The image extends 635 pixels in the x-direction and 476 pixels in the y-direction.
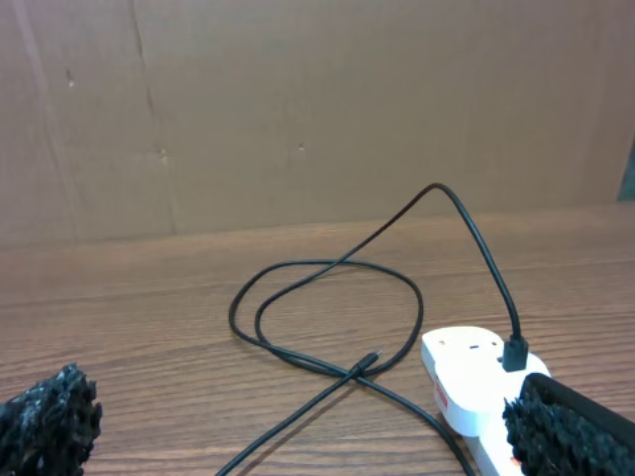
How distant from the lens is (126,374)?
0.367m

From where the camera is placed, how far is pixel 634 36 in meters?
0.555

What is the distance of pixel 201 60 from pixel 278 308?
0.335m

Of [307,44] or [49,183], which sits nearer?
[307,44]

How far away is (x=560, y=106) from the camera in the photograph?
0.587 m

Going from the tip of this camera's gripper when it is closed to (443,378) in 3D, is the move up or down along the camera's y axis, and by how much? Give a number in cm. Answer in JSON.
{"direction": "down", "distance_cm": 5.5}

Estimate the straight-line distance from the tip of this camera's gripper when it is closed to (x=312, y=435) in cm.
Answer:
23.0

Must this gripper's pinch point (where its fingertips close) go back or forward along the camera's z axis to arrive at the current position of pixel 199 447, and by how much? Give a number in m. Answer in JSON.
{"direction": "forward", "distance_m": 0.202}

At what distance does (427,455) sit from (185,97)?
49.6 cm

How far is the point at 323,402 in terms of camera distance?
12.86 inches

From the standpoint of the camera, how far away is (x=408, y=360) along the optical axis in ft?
1.185

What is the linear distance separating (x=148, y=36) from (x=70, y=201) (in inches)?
10.15

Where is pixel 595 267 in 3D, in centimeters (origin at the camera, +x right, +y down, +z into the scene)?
(30.8, 3.3, 47.6)

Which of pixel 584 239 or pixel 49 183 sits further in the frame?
pixel 49 183

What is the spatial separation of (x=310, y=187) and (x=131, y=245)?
0.875 ft

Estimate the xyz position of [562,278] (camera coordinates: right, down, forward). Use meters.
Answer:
(0.262, 0.043, 0.460)

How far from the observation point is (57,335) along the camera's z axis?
423 millimetres

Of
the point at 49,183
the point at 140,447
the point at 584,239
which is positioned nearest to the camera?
the point at 140,447

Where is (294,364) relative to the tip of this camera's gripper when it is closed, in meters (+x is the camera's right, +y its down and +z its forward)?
(-0.018, 0.073, 0.271)

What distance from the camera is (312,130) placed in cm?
58.6

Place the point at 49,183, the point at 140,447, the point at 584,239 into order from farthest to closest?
the point at 49,183
the point at 584,239
the point at 140,447

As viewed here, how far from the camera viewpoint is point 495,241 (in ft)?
1.796

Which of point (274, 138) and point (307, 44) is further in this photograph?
point (274, 138)

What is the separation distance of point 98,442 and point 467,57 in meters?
0.578

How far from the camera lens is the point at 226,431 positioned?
30.8 centimetres

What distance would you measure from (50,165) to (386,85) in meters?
0.473

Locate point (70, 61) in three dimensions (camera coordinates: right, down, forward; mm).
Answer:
(-313, -225, 536)
